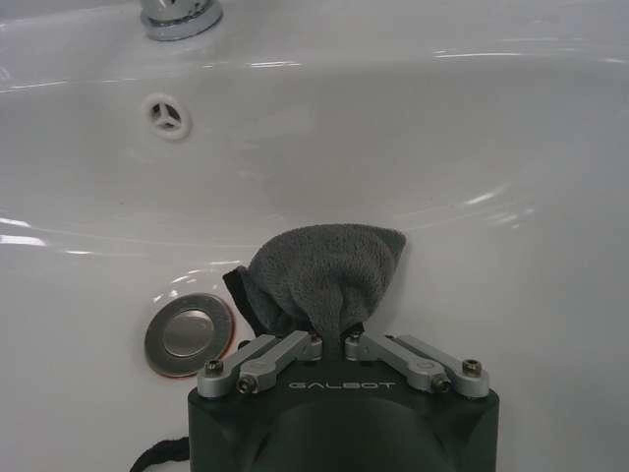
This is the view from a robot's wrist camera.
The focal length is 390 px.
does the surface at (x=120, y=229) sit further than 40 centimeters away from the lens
no
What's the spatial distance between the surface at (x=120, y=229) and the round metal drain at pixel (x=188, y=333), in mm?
94 millimeters or so.
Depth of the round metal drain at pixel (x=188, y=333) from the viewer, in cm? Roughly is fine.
25 centimeters.
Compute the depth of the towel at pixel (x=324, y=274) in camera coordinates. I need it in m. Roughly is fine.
Its depth is about 0.17 meters.
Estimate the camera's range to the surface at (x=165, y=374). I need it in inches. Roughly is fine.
About 9 inches from the camera.
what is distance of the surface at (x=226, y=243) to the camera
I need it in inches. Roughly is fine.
Roughly 11 inches from the viewpoint.
